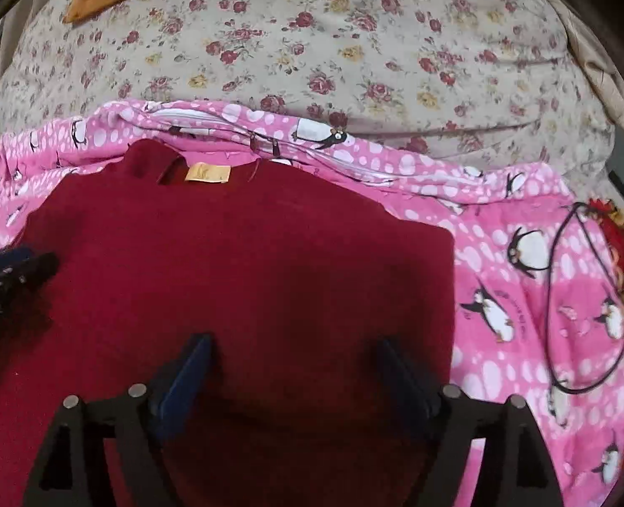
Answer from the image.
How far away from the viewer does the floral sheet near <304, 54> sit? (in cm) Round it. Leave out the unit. 22
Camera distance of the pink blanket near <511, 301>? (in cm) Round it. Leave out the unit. 16
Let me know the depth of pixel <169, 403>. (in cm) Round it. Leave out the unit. 6
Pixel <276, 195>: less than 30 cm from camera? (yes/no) Yes
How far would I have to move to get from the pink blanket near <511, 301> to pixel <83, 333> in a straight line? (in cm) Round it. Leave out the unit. 30
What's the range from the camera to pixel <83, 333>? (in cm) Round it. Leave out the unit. 10
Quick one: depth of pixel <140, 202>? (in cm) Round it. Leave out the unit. 16
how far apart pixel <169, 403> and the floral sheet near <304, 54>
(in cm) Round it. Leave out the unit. 32
